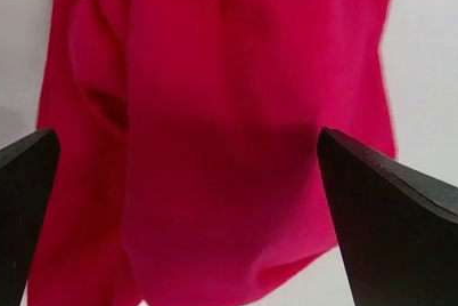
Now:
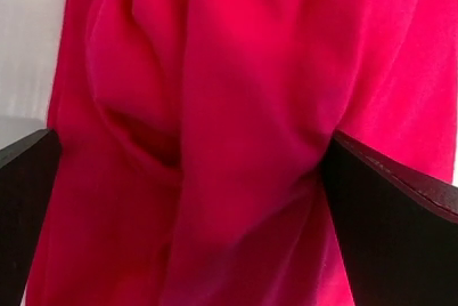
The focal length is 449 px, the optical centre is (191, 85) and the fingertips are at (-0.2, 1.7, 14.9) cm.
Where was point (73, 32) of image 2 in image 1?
[59, 32]
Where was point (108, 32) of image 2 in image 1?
[84, 30]
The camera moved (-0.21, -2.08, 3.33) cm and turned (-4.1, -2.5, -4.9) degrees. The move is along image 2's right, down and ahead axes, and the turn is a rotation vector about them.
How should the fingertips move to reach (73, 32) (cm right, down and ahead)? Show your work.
In image 1: (59, 32)
Lens distortion: small
With the camera's turn undone = (59, 32) rotated by (4.1, 2.5, 4.9) degrees = (85, -10)
Disparity in y = -10 - 32 = -42 px
Pixels from centre = -10 - 85 = -95 px
Depth = (focal length * move down - pixels from centre * move ahead) / disparity = (449 * (-2.08) - (-95) * 3.33) / (-42) = (-933.92 - (-316.35)) / (-42) = -617.57 / (-42) = 14.7 cm
Right of the camera = (x - centre x) * depth / focal length = (73 - 191) * 14.7 / 449 = -3.9 cm
Down from the camera = (y - centre y) * depth / focal length = (32 - 85) * 14.7 / 449 = -1.7 cm
From the fingertips = (right, down, depth) - fingertips = (-3.9, -1.7, 14.7) - (-0.2, 1.7, 14.9) = (-3.7, -3.4, -0.2) cm
Would closing now pinch that exact spot? no
